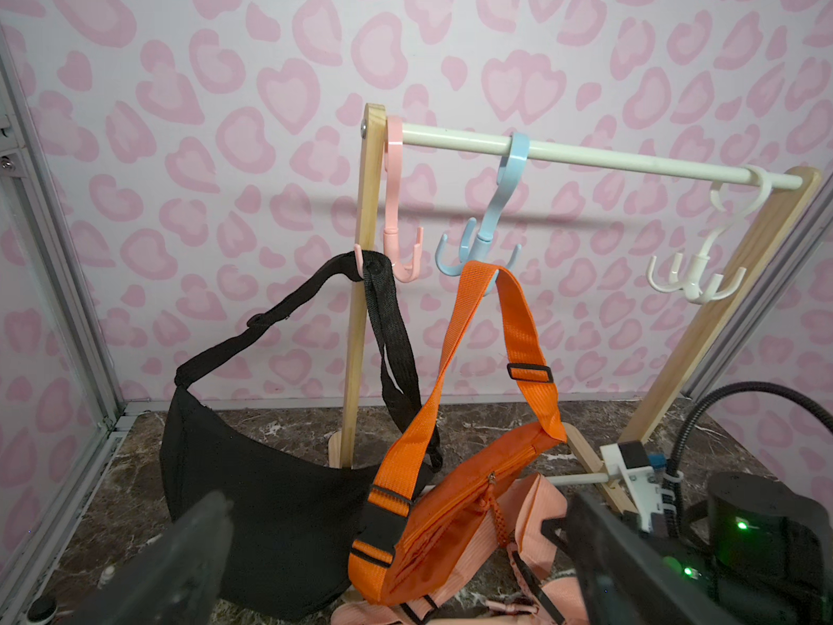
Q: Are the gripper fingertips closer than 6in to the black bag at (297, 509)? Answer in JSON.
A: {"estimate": false}
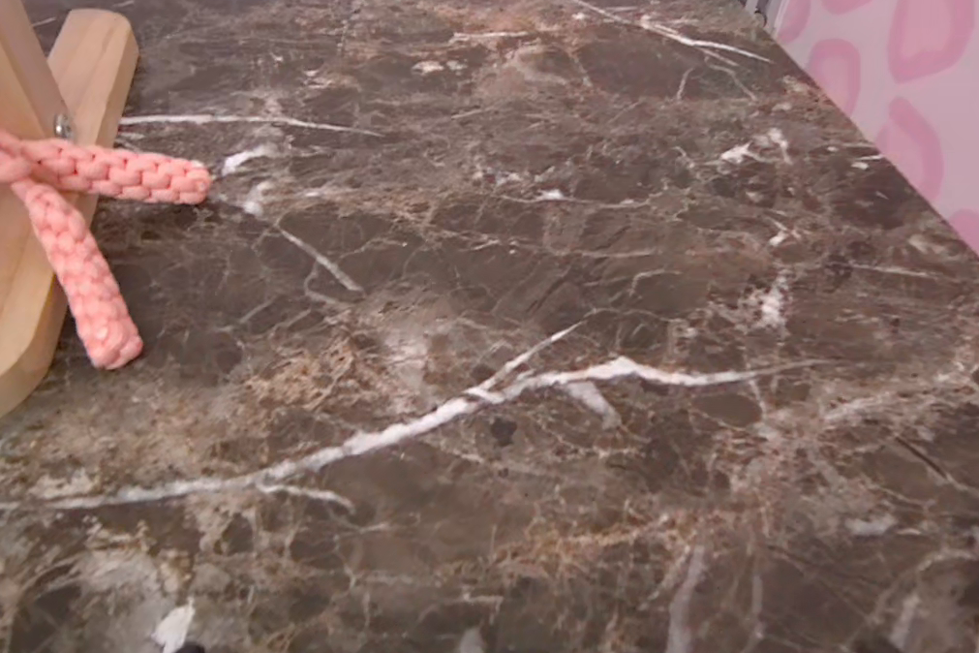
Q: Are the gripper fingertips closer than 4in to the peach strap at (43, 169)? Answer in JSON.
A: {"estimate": false}
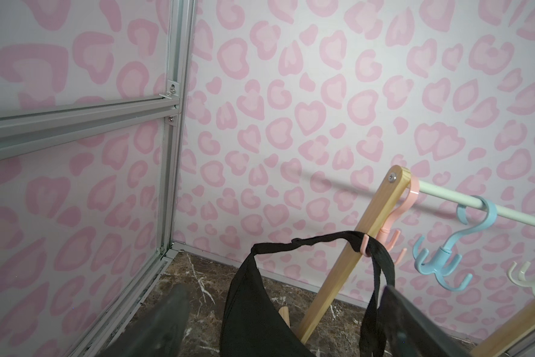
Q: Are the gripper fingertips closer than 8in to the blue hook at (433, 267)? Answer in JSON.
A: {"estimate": false}
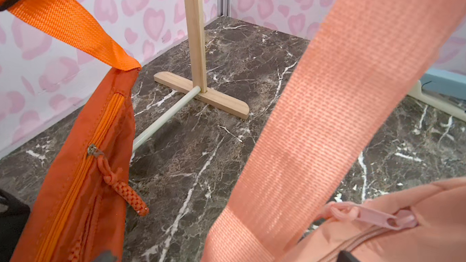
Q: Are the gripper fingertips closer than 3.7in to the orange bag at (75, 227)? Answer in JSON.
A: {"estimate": false}
